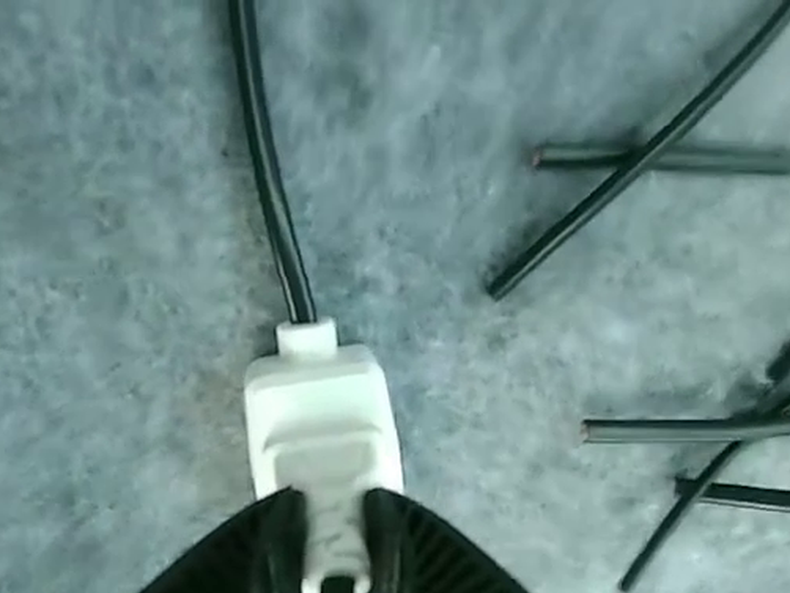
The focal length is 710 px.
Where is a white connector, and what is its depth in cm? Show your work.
Location: (323, 433)
Endpoints: (310, 324), (337, 575)
Apparent size = sqrt((337 - 310)**2 + (575 - 324)**2) = 252 px
True size ~ 4.0 cm
Depth = focal length * true size / apparent size = 710 * 4.0 / 252 = 11.3 cm
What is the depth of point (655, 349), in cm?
12.4
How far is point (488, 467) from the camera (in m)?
0.13
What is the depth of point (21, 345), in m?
0.12
